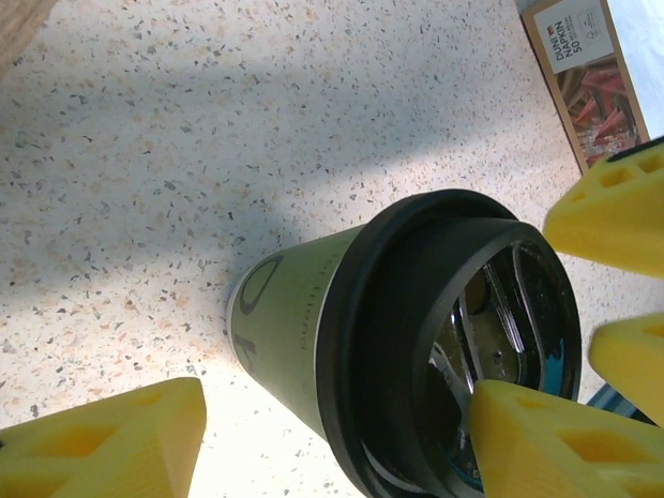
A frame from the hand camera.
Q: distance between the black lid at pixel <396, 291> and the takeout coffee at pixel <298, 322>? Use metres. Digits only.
0.030
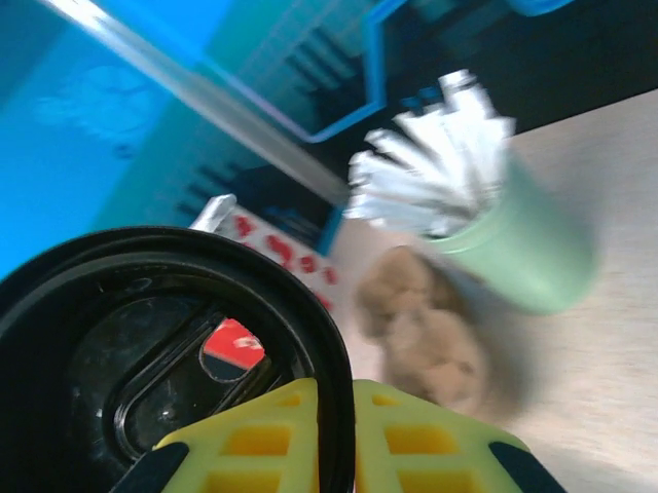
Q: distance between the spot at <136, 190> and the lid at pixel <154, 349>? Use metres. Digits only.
0.711
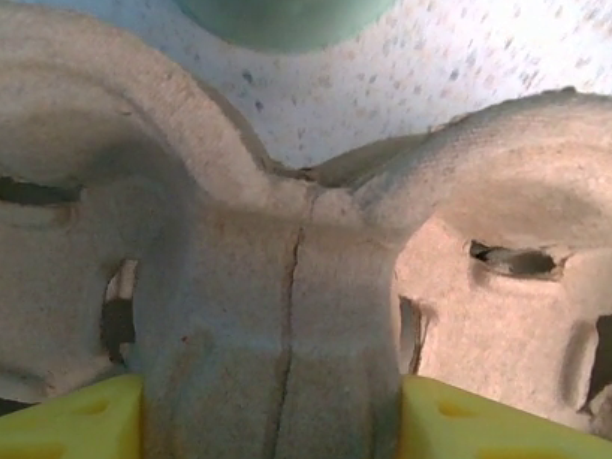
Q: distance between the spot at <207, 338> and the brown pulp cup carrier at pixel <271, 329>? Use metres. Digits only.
0.009
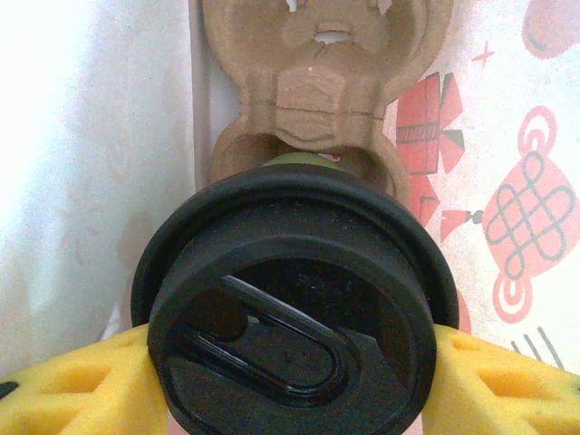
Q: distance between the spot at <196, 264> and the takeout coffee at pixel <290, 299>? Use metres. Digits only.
0.021
